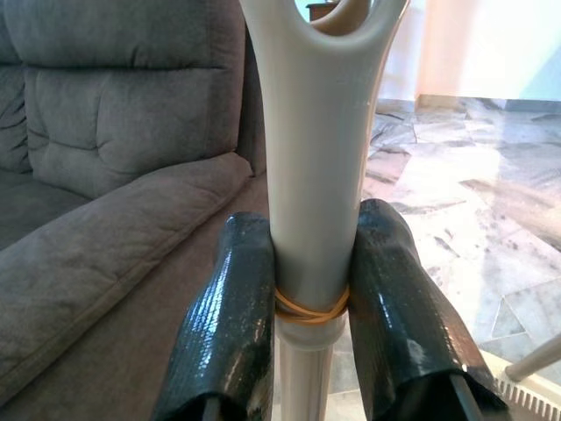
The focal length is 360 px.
Q: Find the distance between the spot at pixel (279, 263) and the spot at pixel (519, 244). In m, please.
A: 1.461
Q: does the handle at (314, 132) exceed 0.03 m in distance from the camera
A: Yes
Q: Depth estimate for the spot at pixel (289, 229), please. In m, please.
A: 0.077
Q: Between the spot at pixel (453, 231) and the spot at pixel (46, 367), what's closest to the camera?
A: spot at pixel (46, 367)
Q: Need the closer of the spot at pixel (519, 244) and the spot at pixel (273, 124) to the camera.
A: spot at pixel (273, 124)
